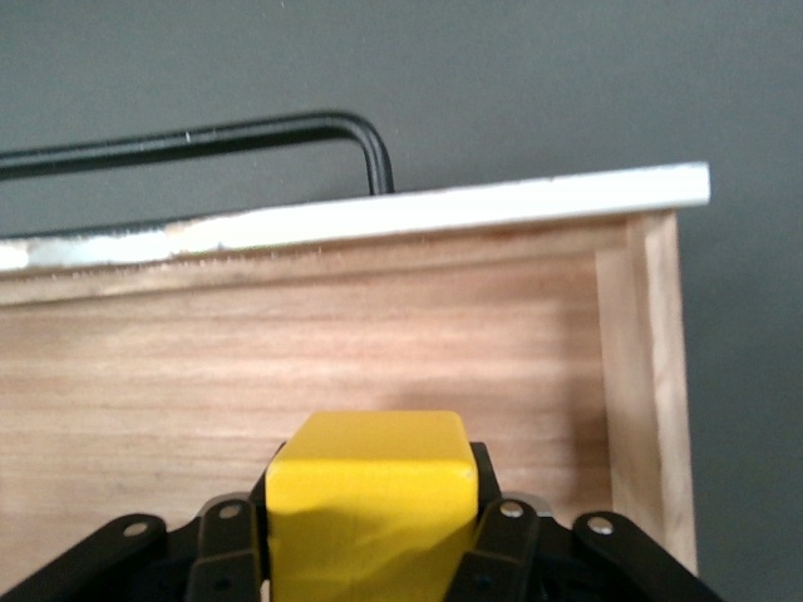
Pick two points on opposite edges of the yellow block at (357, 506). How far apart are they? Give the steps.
Physical size ≈ 4.8 cm
Endpoints: (267, 506), (476, 506)
Apparent size = 476 - 267 = 209 px
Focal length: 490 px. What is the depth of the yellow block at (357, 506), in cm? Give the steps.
Distance = focal length * physical size / apparent size = 490 * 4.8 / 209 = 11.3 cm
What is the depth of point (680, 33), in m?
0.272
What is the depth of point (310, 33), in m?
0.288
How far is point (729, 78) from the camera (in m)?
0.273
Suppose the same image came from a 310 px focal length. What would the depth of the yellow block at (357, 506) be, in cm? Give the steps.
Distance = focal length * physical size / apparent size = 310 * 4.8 / 209 = 7.1 cm
